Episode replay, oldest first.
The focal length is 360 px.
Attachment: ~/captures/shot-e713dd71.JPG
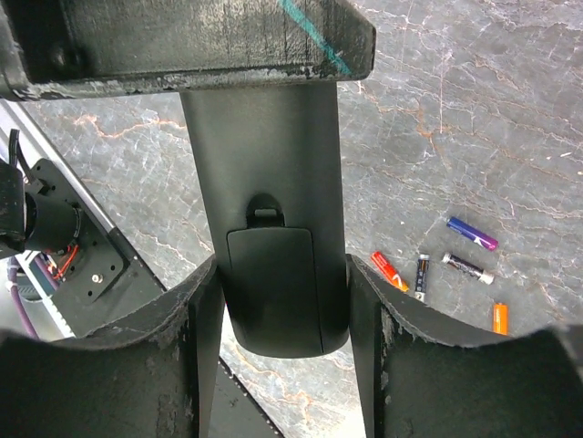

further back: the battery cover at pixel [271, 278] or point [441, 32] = point [441, 32]
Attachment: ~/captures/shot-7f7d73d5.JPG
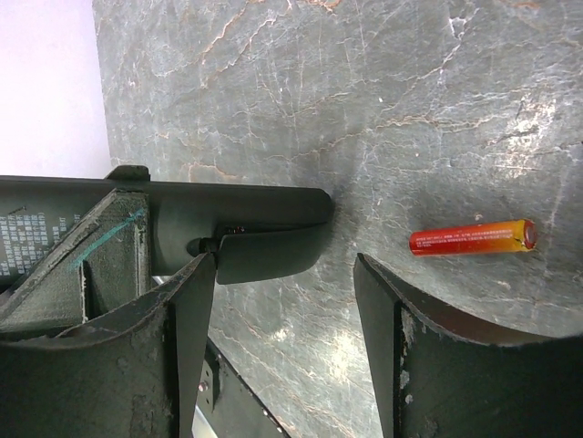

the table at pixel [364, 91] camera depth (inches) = 6.2
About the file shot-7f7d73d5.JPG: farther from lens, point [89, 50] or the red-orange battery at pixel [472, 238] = point [89, 50]
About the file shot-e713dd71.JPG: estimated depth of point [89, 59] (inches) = 3.5
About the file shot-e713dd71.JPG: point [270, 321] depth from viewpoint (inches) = 5.0
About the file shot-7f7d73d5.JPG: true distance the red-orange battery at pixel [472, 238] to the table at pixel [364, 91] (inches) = 3.1
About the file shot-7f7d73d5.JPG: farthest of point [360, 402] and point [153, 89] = point [153, 89]
